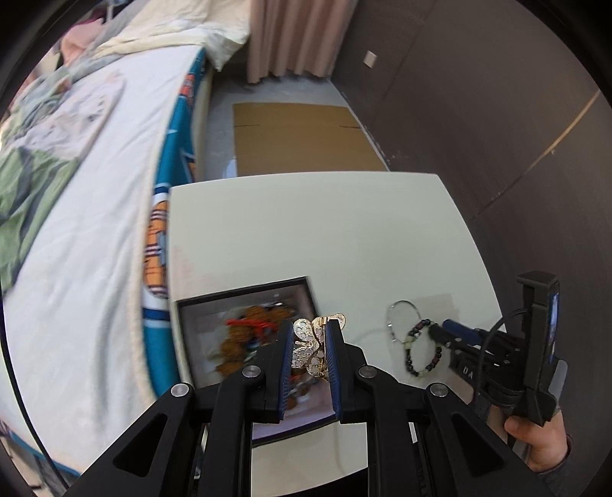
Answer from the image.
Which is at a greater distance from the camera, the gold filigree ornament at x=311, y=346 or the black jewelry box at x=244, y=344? The black jewelry box.
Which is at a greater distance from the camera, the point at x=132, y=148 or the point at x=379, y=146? The point at x=379, y=146.
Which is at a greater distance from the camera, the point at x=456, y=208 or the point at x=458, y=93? The point at x=458, y=93.
